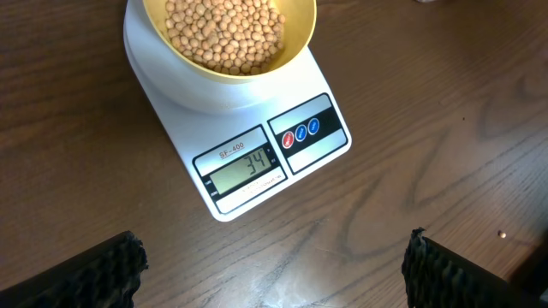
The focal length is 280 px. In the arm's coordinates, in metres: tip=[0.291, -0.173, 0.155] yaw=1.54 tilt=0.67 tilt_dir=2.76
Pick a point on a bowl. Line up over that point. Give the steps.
Bowl: at (305, 21)
Going straight down, the gripper lands at: (228, 221)
Error right in the picture ≈ 0.044 m
Error up in the picture ≈ 0.151 m
Picture right, in the arm's axes = (cos(yaw), sin(yaw)) = (cos(1.54), sin(1.54)) = (0.031, 1.000)
Picture up, in the arm's axes = (-sin(yaw), cos(yaw)) = (-1.000, 0.031)
Move = error right × picture right + error up × picture up = 0.044 × (0.031, 1.000) + 0.151 × (-1.000, 0.031) = (-0.150, 0.049) m
Target = tip + move = (0.291, -0.173) + (-0.150, 0.049) = (0.141, -0.124) m
Length of the move = √((-0.150)² + 0.049²) = 0.158 m
Lined up before moving (within 0.02 m)? 0.158 ≥ 0.02, so no
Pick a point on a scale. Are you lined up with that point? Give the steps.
Scale: at (258, 132)
Going straight down, the gripper lands at: (228, 221)
Error right in the picture ≈ 0.022 m
Error up in the picture ≈ 0.077 m
Picture right, in the arm's axes = (cos(yaw), sin(yaw)) = (cos(1.54), sin(1.54)) = (0.031, 1.000)
Picture up, in the arm's axes = (-sin(yaw), cos(yaw)) = (-1.000, 0.031)
Move = error right × picture right + error up × picture up = 0.022 × (0.031, 1.000) + 0.077 × (-1.000, 0.031) = (-0.076, 0.024) m
Target = tip + move = (0.291, -0.173) + (-0.076, 0.024) = (0.215, -0.149) m
Length of the move = √((-0.076)² + 0.024²) = 0.080 m
Lined up (within 0.02 m)? 0.080 ≥ 0.02, so no
